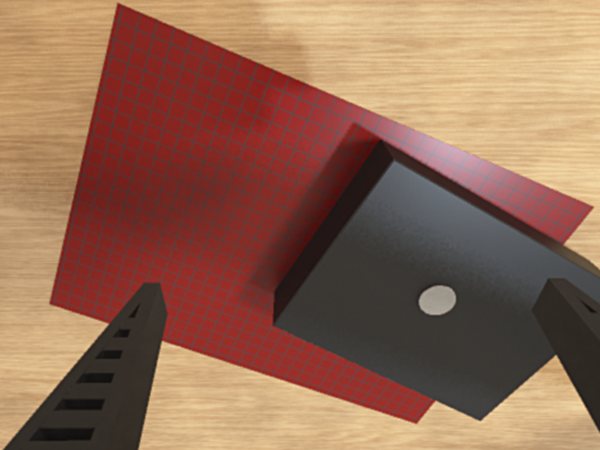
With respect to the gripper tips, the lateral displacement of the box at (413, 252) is five centimetres to the right.
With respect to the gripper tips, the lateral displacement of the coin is seven centimetres to the right.
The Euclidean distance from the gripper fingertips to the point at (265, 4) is sixteen centimetres.
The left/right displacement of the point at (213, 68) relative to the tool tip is five centimetres to the left.
